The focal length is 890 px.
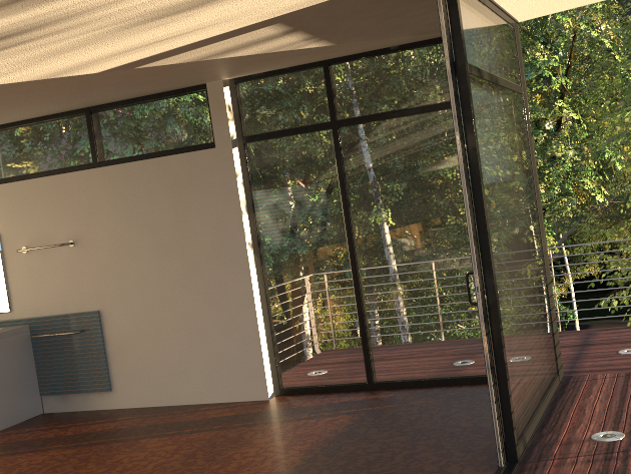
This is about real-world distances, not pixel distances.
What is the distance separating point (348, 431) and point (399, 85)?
2.48 m

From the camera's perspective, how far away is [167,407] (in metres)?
7.17

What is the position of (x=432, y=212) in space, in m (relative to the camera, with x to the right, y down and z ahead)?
(0.84, -0.17, 6.34)

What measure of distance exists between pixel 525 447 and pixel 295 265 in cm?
267

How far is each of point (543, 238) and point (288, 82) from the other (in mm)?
2222

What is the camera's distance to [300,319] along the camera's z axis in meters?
6.81

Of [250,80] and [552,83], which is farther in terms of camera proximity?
[552,83]

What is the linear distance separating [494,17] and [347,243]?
2.10 meters

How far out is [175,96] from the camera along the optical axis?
704 centimetres

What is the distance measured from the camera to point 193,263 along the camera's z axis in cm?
701

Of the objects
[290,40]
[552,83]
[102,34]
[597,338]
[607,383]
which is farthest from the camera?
[552,83]

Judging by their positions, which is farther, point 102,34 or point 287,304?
point 287,304

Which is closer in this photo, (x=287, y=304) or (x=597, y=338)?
(x=287, y=304)

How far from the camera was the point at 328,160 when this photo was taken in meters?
6.62

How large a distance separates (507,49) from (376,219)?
1.63 m

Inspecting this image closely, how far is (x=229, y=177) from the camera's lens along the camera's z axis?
6825mm

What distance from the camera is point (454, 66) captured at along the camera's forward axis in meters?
4.36

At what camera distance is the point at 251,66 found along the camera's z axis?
5.93 metres

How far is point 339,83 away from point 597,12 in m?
19.8

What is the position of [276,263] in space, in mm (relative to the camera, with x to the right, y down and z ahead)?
(-294, 201, 6854)

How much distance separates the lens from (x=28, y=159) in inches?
301

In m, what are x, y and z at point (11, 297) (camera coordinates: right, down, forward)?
(-2.59, 0.51, 7.73)

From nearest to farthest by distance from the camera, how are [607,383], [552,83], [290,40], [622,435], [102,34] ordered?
[102,34] → [622,435] → [290,40] → [607,383] → [552,83]
